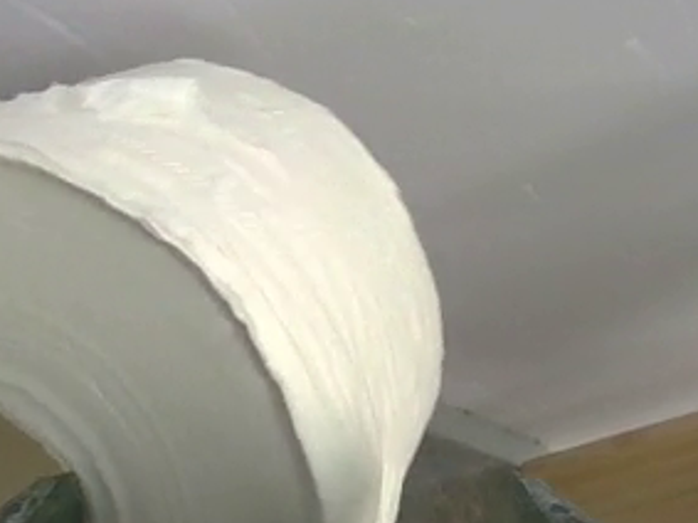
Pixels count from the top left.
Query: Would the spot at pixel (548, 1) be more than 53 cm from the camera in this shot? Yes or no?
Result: no
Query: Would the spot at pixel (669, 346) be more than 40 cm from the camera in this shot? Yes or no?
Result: yes
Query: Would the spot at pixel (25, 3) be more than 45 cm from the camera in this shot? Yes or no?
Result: no
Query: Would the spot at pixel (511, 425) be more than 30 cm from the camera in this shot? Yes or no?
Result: yes
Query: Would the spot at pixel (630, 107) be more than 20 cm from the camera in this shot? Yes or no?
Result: yes
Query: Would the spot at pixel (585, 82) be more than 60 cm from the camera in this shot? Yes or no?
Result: no
